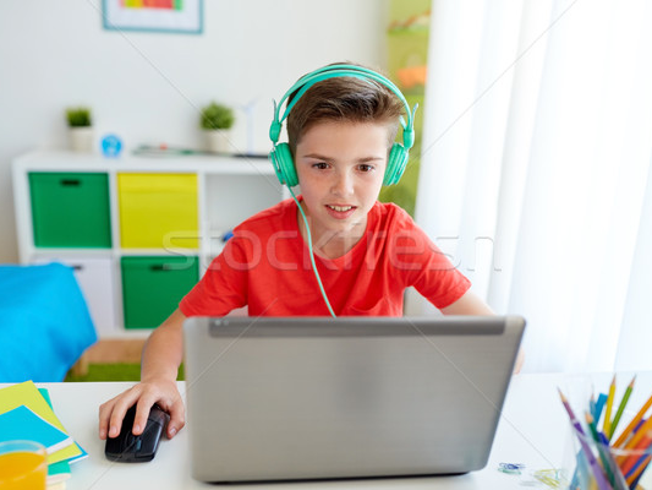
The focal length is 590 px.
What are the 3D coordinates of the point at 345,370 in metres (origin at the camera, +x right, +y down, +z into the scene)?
(0.02, 0.12, 0.59)

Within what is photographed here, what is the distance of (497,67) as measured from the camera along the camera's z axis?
174 centimetres

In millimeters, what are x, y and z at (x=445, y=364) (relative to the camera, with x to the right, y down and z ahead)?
(121, 120, 598)

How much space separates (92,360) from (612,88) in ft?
6.94

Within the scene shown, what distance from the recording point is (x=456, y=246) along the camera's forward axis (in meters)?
2.03

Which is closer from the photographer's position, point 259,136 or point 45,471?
point 45,471

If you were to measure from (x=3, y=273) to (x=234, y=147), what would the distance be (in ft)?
3.74

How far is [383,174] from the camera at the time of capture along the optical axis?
3.39 ft

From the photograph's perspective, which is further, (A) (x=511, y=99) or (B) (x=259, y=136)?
(B) (x=259, y=136)

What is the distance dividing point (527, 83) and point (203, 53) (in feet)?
5.13

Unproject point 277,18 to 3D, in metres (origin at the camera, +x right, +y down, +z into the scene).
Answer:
(-0.22, -1.00, 2.62)

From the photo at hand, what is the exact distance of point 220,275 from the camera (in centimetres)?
109

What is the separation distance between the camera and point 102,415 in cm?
78

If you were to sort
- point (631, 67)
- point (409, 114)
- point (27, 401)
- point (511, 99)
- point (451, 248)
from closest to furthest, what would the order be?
1. point (27, 401)
2. point (409, 114)
3. point (631, 67)
4. point (511, 99)
5. point (451, 248)

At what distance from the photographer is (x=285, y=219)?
1.14 metres

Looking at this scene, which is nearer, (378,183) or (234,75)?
(378,183)

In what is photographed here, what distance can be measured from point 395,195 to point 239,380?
1985 millimetres

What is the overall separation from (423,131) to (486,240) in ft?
2.06

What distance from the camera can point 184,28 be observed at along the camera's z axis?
102 inches

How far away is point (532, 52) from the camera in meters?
1.55

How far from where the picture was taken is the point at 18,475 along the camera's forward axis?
23.9 inches

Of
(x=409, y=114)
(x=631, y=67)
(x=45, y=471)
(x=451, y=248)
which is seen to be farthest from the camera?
(x=451, y=248)

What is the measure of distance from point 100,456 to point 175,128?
216cm
